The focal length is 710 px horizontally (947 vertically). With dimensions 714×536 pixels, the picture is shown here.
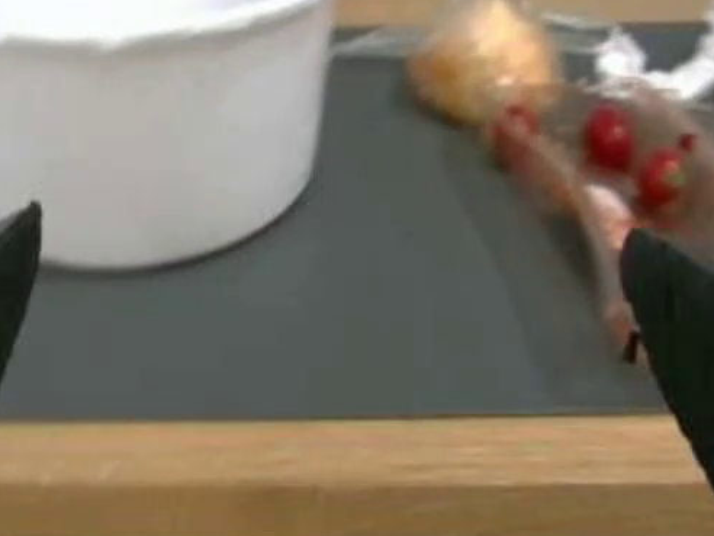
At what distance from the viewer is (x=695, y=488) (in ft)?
0.841

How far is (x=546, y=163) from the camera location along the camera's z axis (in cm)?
37.4

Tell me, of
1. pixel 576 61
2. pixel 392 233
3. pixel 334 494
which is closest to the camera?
pixel 334 494

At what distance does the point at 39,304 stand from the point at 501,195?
0.240 m

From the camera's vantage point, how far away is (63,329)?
0.950 ft

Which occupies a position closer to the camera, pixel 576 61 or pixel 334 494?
pixel 334 494

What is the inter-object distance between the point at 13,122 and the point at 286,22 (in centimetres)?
12.0

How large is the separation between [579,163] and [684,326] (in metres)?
0.320

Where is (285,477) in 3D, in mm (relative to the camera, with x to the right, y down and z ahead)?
(-26, 55, 248)

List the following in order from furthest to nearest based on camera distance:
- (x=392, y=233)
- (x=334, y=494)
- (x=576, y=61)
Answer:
1. (x=576, y=61)
2. (x=392, y=233)
3. (x=334, y=494)

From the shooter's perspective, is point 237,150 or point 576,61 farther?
point 576,61

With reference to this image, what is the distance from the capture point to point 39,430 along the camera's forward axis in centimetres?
25.1

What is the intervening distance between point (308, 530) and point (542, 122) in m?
0.252

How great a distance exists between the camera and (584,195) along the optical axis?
13.34 inches

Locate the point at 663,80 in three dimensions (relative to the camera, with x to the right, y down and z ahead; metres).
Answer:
(0.199, -0.093, 0.488)

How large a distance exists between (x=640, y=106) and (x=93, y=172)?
1.018ft

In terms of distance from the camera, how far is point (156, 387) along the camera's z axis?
27.1 cm

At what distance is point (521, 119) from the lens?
1.330ft

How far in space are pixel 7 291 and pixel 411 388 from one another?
7.62 inches

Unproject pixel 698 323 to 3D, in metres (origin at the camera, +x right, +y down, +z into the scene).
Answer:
(0.046, 0.006, 0.103)

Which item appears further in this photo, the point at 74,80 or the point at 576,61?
the point at 576,61

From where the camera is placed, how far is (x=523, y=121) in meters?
0.407

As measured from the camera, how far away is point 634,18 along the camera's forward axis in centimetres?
65.8
